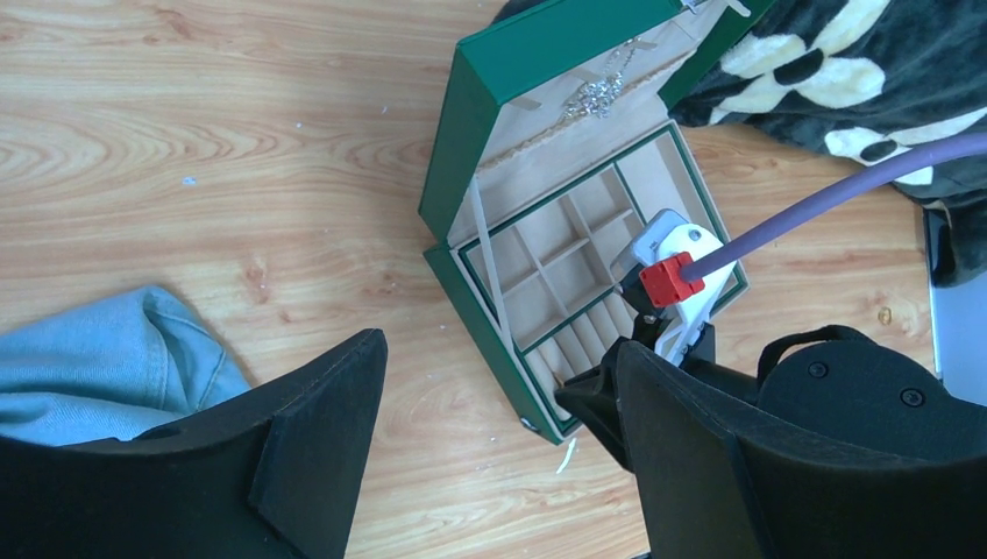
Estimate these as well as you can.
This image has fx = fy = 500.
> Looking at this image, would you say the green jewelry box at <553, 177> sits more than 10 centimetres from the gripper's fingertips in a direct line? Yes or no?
Yes.
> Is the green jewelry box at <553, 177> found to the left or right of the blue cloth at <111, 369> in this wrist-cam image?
Right.
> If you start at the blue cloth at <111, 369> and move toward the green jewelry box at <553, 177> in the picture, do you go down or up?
Up.
